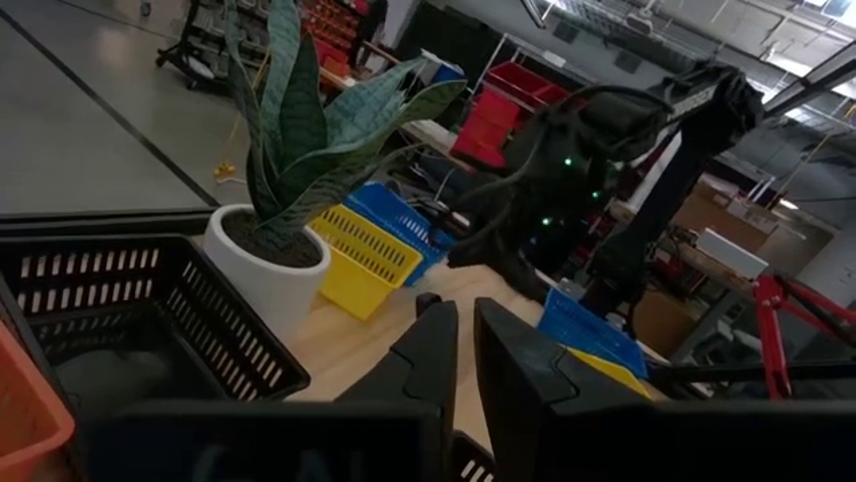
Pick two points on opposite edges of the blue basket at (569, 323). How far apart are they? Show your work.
Actual size: about 16.6 cm
Edge pixels: (544, 307), (646, 374)
Size in the image = sqrt((646 - 544)^2 + (374 - 307)^2) = 122 px
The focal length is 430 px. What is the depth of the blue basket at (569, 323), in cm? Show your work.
Depth = focal length * actual size / size in the image = 430 * 16.6 / 122 = 58.5 cm
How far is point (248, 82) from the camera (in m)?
0.240
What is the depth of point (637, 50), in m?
3.779
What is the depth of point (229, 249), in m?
0.282
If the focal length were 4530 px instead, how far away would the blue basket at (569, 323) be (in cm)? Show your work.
Depth = focal length * actual size / size in the image = 4530 * 16.6 / 122 = 616.4 cm
